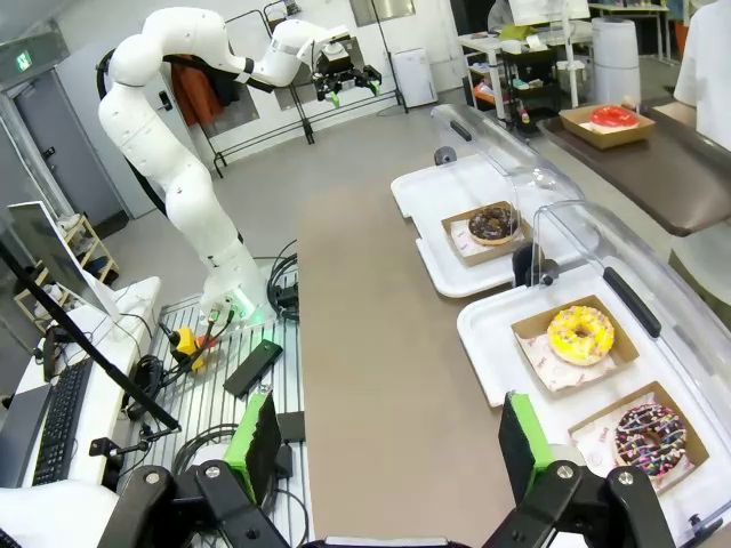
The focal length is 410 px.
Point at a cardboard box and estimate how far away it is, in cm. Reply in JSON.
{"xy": [468, 259], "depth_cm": 70.2}
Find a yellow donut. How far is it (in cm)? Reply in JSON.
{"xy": [579, 331], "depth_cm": 52.5}
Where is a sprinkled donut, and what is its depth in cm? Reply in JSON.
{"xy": [651, 430], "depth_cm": 37.4}
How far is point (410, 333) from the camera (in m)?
0.65
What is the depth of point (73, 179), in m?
3.51
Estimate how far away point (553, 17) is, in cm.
231.8
